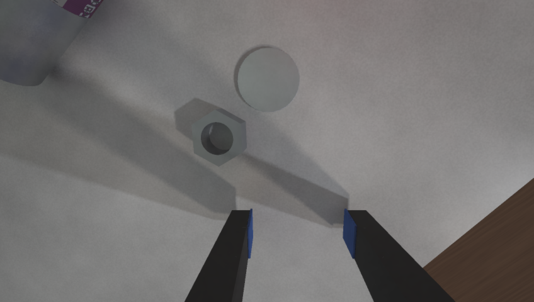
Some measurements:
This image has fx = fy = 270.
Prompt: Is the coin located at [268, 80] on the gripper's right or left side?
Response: left

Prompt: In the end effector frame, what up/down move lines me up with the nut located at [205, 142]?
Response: up 0.033 metres

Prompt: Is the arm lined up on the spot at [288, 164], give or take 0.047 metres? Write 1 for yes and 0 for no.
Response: 1

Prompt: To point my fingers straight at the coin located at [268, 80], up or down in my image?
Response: up

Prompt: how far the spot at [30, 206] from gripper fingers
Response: 0.129 metres

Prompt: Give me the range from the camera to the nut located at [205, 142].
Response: 0.110 metres

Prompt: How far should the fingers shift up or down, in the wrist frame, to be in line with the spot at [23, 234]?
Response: down 0.017 metres

